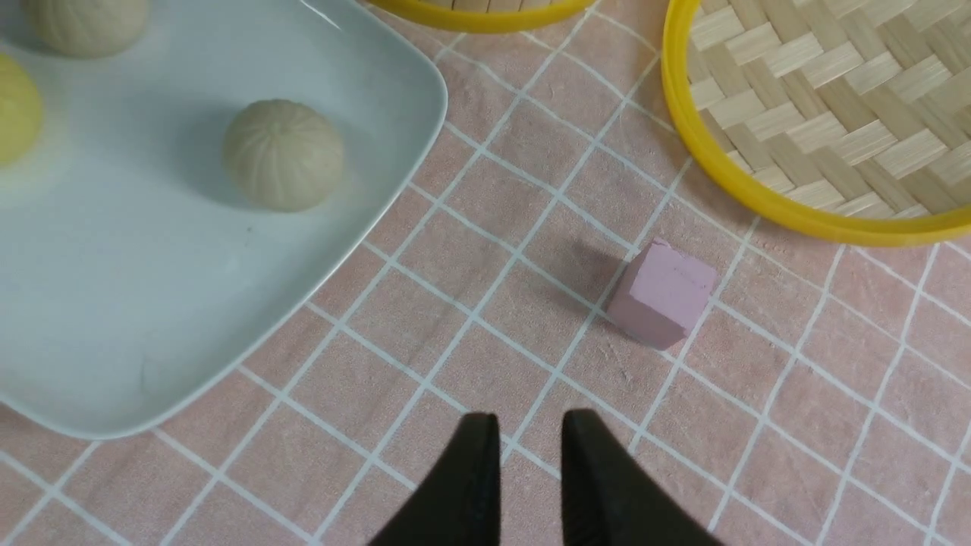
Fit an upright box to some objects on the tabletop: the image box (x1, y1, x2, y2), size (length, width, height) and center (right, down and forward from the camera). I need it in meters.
- pink cube: [608, 238, 718, 350]; [0.038, 0.038, 0.034]; [0.080, 0.012, 0.326] m

